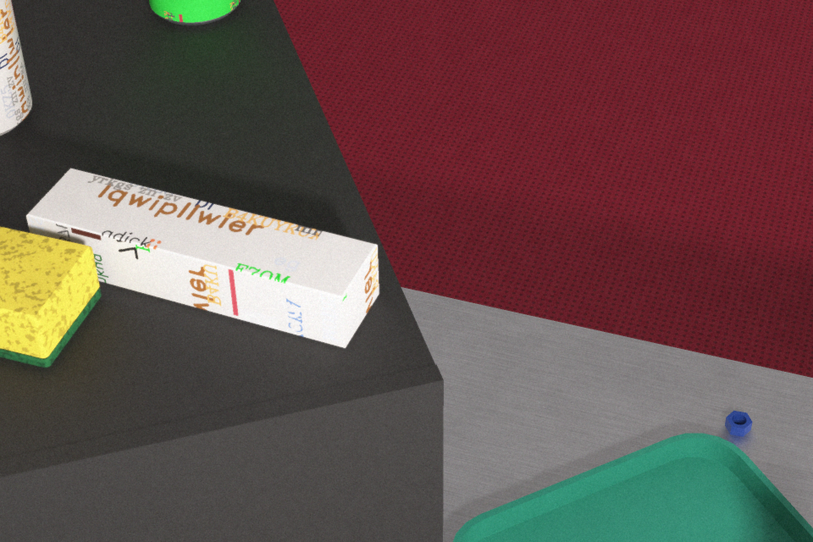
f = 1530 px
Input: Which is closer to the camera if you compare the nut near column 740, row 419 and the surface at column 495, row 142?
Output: The nut near column 740, row 419 is nearer the lens.
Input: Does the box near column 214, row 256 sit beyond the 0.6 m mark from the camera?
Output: yes
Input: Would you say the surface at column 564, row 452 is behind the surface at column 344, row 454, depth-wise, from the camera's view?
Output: yes
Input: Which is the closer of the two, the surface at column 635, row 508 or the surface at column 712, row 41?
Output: I'd say the surface at column 635, row 508.
